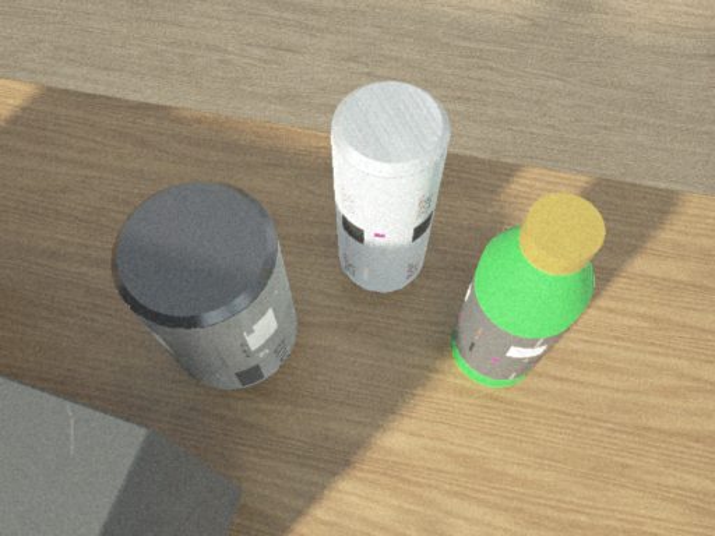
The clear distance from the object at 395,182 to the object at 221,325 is 3.7 cm.
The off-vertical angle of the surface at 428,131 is 90 deg.
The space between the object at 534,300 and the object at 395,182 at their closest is 3.6 cm.
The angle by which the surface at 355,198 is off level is 90 deg.
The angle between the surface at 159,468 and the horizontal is 90 deg.
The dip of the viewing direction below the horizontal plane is 65 deg.
